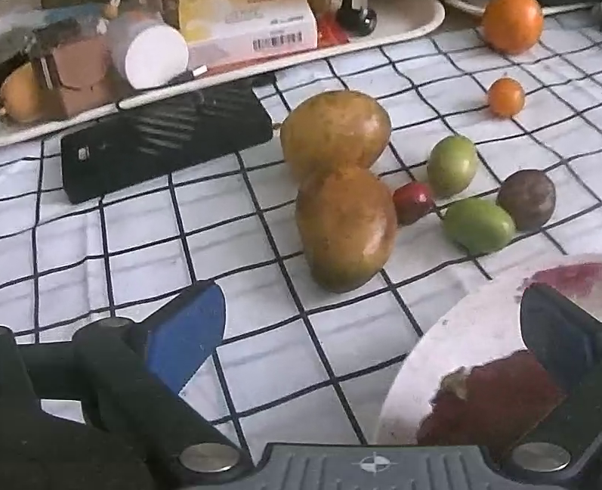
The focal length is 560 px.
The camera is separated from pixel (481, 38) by 44.0 centimeters.
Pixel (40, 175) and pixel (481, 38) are 37.1 centimeters apart.
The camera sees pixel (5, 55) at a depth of 40.7 centimeters.
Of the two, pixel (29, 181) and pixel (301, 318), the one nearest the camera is pixel (301, 318).
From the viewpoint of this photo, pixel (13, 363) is 8.6 centimeters away.
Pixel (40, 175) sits 36.7 centimeters from the camera.
